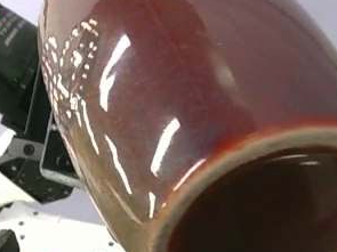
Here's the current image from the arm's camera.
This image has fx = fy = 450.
In this picture, how far from the camera is point x=146, y=220? -> 0.070m
Need the farther of point x=37, y=117 and the mug at x=231, y=154 from the camera. -> Point x=37, y=117
Give an estimate of the distance between the mug at x=231, y=154 and point x=283, y=61. -> 0.019m
Say the depth of point x=13, y=78. -> 0.284m
How far are point x=281, y=213 and point x=13, y=78 from each other? -> 0.237m
How far off is point x=37, y=117 from point x=146, y=220? -> 0.183m
